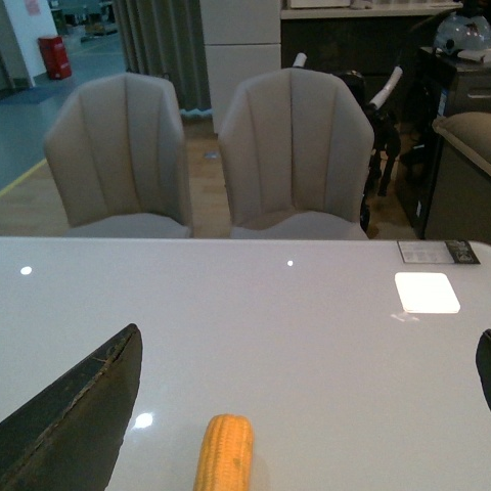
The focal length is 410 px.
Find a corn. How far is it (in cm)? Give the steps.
Location: (225, 454)
Opposite edges: (200, 451), (252, 456)
Size in pixels = √((252 − 200)² + (456 − 451)²) = 52 px
Physical size ≈ 4.8 cm
Distance from the camera = focal length × physical size ÷ size in pixels = 410 × 4.8 ÷ 52 = 37.8 cm
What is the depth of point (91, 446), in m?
0.077
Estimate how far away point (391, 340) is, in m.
0.579
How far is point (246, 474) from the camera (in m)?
0.362
